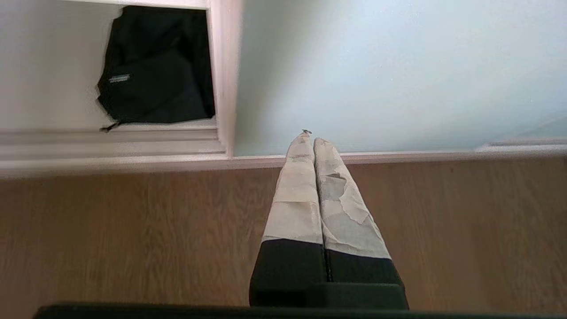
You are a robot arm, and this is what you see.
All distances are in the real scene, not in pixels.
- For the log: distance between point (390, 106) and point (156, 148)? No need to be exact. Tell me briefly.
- ~616 millimeters
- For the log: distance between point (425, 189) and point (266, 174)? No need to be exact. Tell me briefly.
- ~557 millimeters
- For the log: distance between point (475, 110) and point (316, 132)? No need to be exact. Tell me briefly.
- ~404 millimeters
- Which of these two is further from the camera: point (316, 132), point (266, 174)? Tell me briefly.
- Point (266, 174), I'd say.
